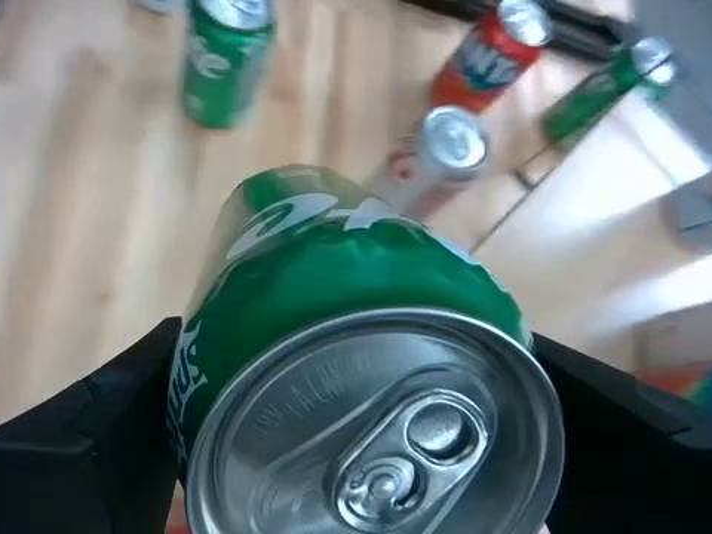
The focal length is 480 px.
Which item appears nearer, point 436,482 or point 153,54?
point 436,482

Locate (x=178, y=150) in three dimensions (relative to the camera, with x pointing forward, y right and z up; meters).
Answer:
(0.404, -0.154, 0.101)

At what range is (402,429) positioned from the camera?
6.5 centimetres

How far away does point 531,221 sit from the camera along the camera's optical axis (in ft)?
1.076

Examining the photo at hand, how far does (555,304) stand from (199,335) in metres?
0.284

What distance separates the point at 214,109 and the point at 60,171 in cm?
13.2

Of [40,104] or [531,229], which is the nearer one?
[531,229]

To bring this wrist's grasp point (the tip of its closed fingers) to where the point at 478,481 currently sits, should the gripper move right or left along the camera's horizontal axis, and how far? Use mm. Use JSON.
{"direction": "right", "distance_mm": 18}

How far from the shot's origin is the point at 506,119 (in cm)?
57.3

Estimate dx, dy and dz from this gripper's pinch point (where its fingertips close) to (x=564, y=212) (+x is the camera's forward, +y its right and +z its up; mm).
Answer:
(232, 141, 54)

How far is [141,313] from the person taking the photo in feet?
1.149

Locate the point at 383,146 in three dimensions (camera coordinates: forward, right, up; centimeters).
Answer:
(49.1, 2.7, 12.2)

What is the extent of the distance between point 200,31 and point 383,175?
0.176 meters

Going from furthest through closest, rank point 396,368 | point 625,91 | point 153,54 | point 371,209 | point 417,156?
point 625,91 → point 153,54 → point 417,156 → point 371,209 → point 396,368

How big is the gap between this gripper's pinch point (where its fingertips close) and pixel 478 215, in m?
0.423

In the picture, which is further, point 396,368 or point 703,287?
point 703,287

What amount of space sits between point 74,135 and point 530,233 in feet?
1.170

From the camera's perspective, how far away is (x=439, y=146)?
1.164 feet

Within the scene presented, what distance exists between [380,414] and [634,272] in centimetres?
34.1

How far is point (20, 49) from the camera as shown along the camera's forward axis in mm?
378

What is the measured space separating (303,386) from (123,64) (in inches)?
17.65

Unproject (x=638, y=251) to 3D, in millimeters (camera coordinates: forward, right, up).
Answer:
(358, 199, 11)

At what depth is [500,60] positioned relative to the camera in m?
0.445

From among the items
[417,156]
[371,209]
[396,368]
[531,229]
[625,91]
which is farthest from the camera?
[625,91]

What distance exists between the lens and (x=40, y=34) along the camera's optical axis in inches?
15.33

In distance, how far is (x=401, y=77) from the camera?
20.98 inches

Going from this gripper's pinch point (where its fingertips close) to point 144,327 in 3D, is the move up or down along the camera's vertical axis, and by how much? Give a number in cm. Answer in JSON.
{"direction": "down", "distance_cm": 2.8}
